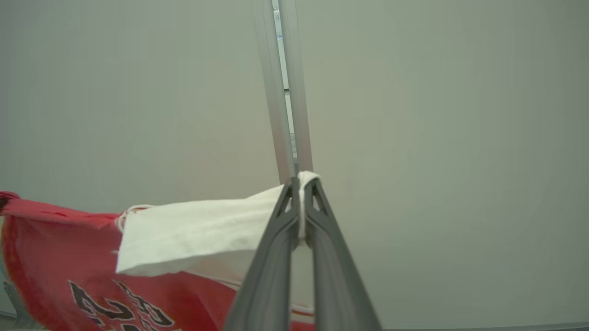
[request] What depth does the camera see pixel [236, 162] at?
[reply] 44.6 cm
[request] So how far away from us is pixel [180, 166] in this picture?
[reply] 47.3 cm
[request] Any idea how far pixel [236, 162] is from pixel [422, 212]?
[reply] 37.0 cm
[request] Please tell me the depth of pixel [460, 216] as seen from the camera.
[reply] 41.7 cm
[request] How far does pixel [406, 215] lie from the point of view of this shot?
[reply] 43.3 cm
